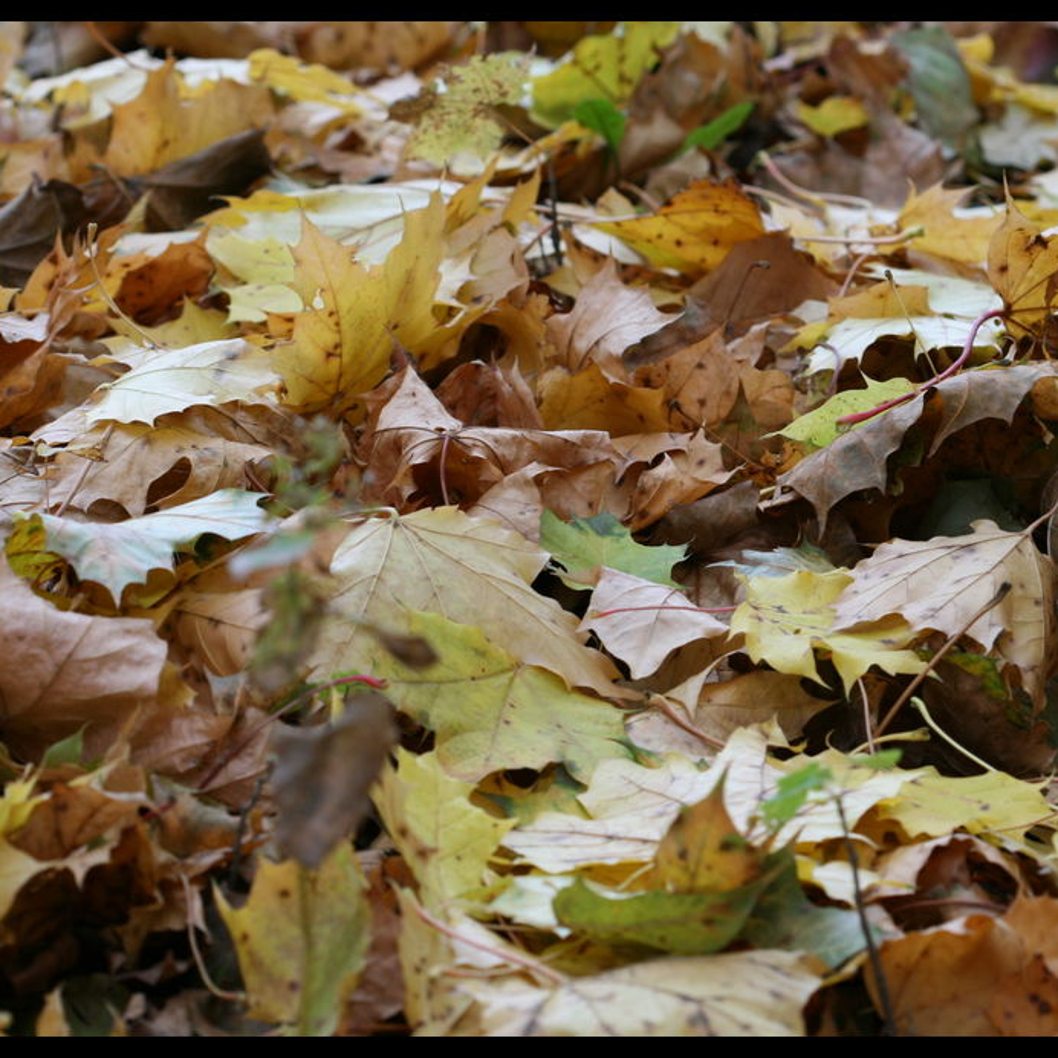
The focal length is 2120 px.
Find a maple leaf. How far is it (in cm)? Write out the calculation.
Location: (662, 999)
Opposite edges: (486, 1011), (818, 983)
Apparent size = √((818 - 486)² + (1011 - 983)²) = 333 px
True size ≈ 11.4 cm
Distance = focal length · true size / apparent size = 2120 · 11.4 / 333 = 72.6 cm
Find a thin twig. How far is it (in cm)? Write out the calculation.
Location: (866, 925)
Opposite edges: (834, 791), (893, 1035)
Apparent size = √((893 - 834)² + (1035 - 791)²) = 251 px
True size ≈ 8.9 cm
Distance = focal length · true size / apparent size = 2120 · 8.9 / 251 = 75.2 cm
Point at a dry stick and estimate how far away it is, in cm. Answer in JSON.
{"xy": [999, 593], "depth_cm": 88.9}
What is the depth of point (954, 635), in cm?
88.0
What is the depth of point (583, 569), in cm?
93.9
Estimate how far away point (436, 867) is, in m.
0.77
